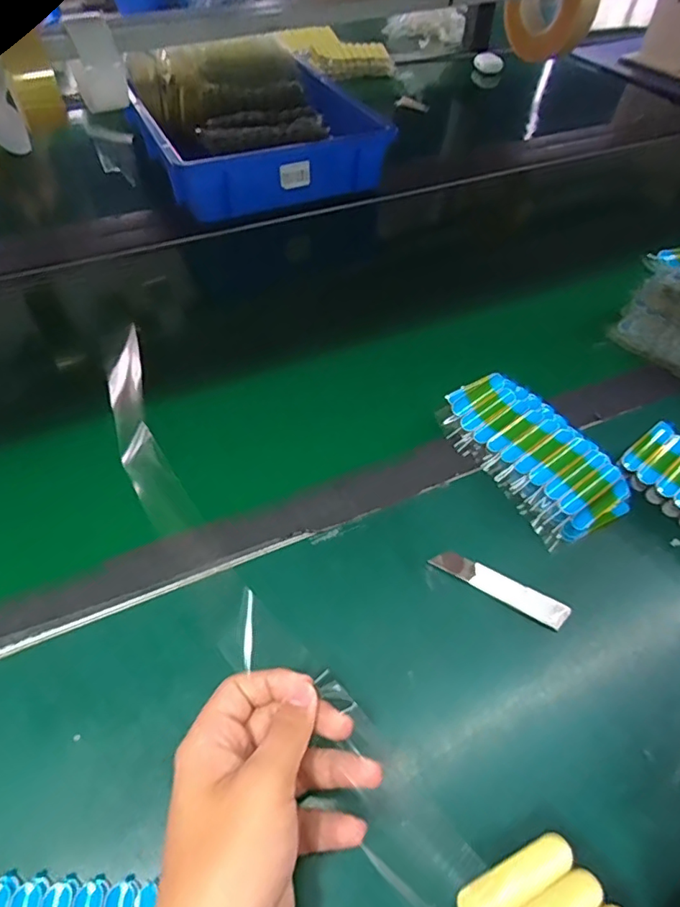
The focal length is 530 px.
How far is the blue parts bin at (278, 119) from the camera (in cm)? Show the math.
Opposite edges: (138, 126), (396, 127)
Physical size ≈ 36.7 cm
Size in pixels = √((396 - 138)² + (127 - 126)²) = 258 px
Distance = focal length × physical size / size in pixels = 530 × 36.7 / 258 = 75.4 cm
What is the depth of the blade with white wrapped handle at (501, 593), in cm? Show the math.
Opposite edges: (437, 554), (566, 621)
Physical size ≈ 10.5 cm
Size in pixels = √((566 - 437)² + (621 - 554)²) = 145 px
Distance = focal length × physical size / size in pixels = 530 × 10.5 / 145 = 38.4 cm
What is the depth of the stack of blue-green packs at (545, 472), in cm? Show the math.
Opposite edges: (469, 383), (602, 527)
Physical size ≈ 16.6 cm
Size in pixels = √((602 - 469)² + (527 - 383)²) = 196 px
Distance = focal length × physical size / size in pixels = 530 × 16.6 / 196 = 44.9 cm
